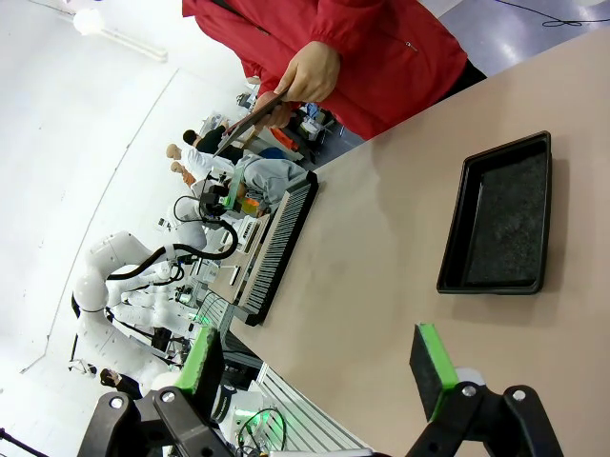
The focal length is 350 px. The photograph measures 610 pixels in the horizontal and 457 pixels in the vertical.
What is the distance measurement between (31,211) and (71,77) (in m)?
2.34

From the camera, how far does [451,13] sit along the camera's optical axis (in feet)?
8.25

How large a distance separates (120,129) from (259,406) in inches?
209.29

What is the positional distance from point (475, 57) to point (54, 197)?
18.399 ft

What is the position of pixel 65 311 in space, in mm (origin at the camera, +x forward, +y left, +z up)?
(4246, 3699, -1147)

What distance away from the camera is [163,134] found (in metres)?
5.14

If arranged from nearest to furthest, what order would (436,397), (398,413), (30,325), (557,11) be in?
(436,397) < (398,413) < (557,11) < (30,325)

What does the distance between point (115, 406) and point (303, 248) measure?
2.687 ft

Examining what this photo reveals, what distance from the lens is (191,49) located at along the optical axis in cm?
463.7

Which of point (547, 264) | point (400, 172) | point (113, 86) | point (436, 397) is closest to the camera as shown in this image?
point (436, 397)

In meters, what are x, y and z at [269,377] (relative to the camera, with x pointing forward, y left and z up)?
(1.077, 0.125, -0.470)

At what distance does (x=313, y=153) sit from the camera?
4.35m

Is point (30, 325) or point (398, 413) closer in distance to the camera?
point (398, 413)

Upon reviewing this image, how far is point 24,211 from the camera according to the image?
13.089 ft

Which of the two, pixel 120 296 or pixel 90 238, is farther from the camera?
pixel 90 238

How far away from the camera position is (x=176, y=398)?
0.09 meters

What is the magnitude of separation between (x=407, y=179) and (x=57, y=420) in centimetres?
427.4

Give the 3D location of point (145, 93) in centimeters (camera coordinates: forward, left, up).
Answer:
(500.7, 273.0, 242.7)

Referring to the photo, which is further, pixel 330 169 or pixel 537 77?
pixel 330 169

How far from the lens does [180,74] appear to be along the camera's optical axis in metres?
5.27

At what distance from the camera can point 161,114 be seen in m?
5.12

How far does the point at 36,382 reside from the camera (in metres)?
3.19

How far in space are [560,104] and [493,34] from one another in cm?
220.4
